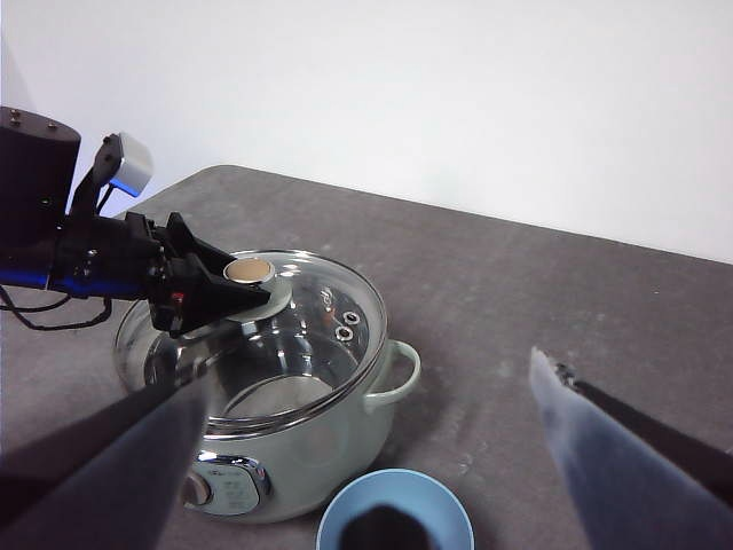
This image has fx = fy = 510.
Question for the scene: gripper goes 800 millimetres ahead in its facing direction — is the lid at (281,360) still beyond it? no
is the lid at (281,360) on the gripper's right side no
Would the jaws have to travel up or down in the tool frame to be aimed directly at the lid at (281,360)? down
